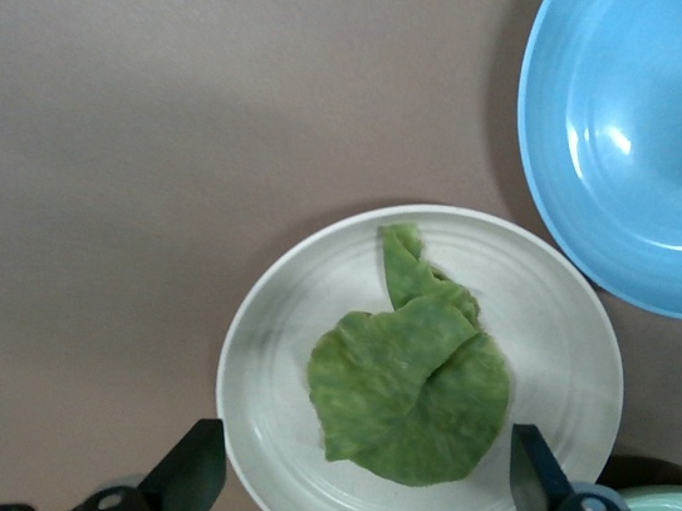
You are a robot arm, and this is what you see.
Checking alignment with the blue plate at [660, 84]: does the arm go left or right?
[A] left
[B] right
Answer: [B] right
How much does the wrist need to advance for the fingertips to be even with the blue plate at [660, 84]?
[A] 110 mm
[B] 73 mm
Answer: [B] 73 mm
